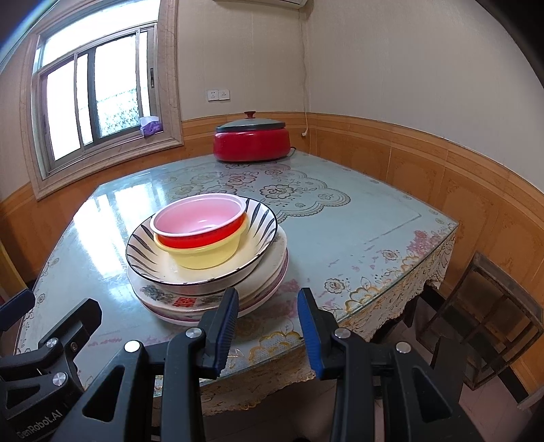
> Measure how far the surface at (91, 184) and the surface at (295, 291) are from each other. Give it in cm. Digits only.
170.0
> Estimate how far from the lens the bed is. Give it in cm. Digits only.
Not in this picture.
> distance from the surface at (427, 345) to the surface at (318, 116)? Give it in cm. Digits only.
189.7
